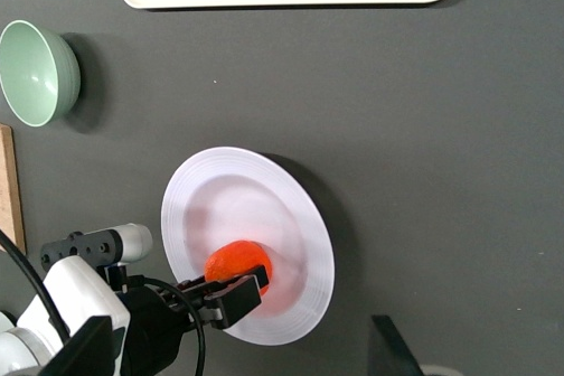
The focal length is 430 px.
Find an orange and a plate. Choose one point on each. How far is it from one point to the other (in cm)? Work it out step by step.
Orange: pixel (238, 256), depth ≈ 43.2 cm
Plate: pixel (228, 195), depth ≈ 46.7 cm
Gap across the image ≈ 6.1 cm
Depth gap = 46.7 − 43.2 = 3.5 cm
Straight-line distance = √(gap across the image² + depth gap²) = √(6.1² + 3.5²) = 7.0 cm
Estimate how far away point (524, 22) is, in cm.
30.7
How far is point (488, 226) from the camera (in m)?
0.35
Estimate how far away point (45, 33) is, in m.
0.52
